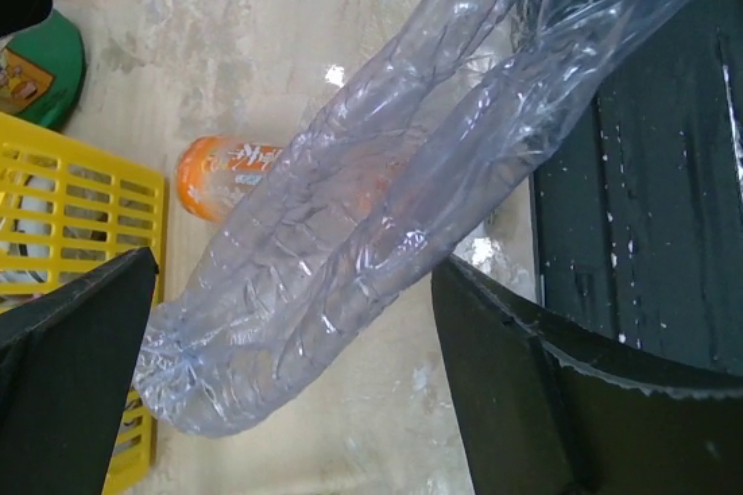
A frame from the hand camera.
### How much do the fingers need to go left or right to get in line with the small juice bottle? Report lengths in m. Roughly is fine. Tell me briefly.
Approximately 0.06 m to the left.

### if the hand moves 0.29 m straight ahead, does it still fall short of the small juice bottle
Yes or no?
no

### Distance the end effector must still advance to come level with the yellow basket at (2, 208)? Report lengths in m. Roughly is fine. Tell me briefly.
Something like 0.12 m.

